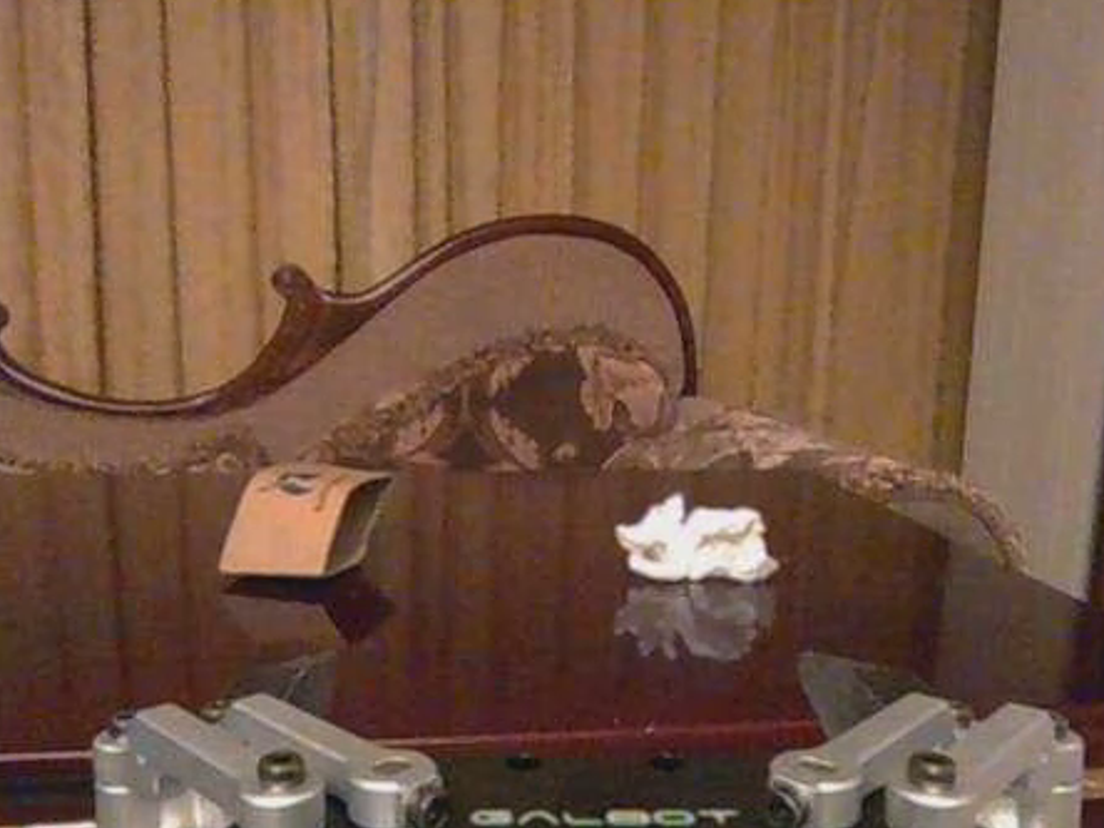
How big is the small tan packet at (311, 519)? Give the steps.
Real span ≈ 7.6 cm
Endpoints: (234, 519), (374, 519)
Apparent span = 374 − 234 = 140 px
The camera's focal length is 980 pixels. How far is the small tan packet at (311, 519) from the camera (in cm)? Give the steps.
Distance from the camera = focal length × real span / apparent span = 980 × 7.6 / 140 = 53.2 cm
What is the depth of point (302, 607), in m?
0.462
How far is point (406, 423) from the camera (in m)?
1.678
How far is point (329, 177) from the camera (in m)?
2.321
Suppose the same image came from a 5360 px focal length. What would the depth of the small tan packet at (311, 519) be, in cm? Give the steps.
Distance from the camera = focal length × real span / apparent span = 5360 × 7.6 / 140 = 291.0 cm
